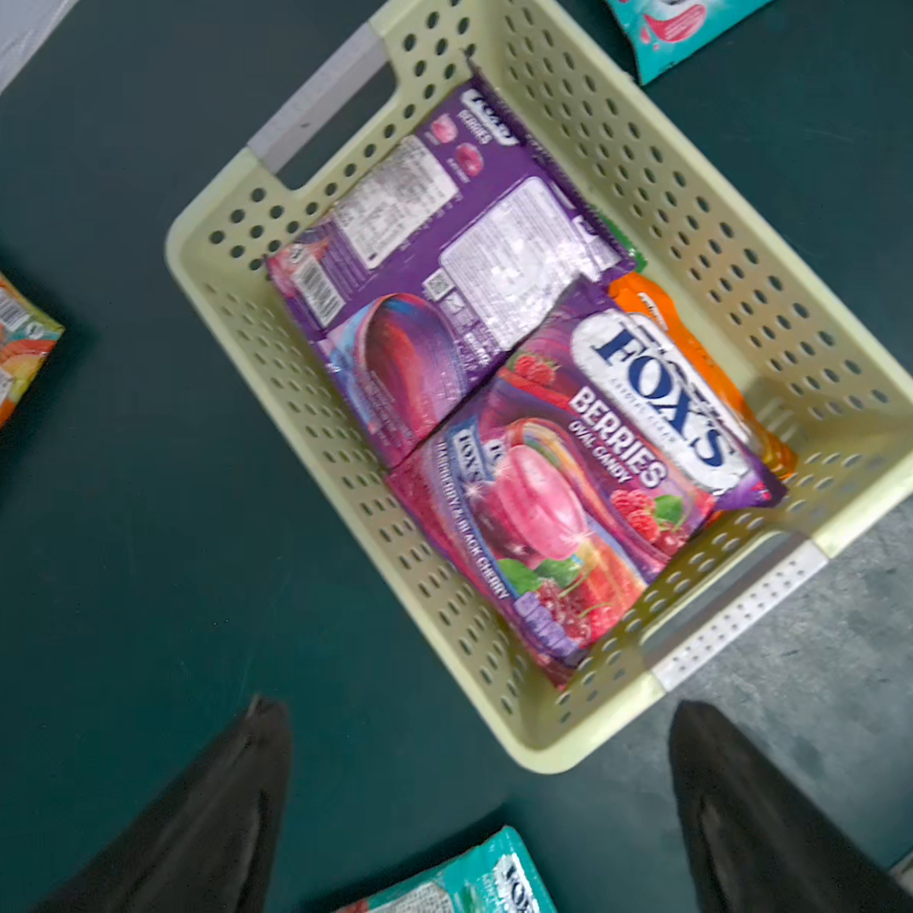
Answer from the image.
Operator: If the gripper moves left in the camera's view, relative to the buried orange packet at (695, 348) is it heading away from it or toward it?
Robot: away from it
Operator: After rotating the picture a whole turn, is the purple packet at (453, 261) on the left or right of the buried orange packet at (695, 348)?
Robot: left
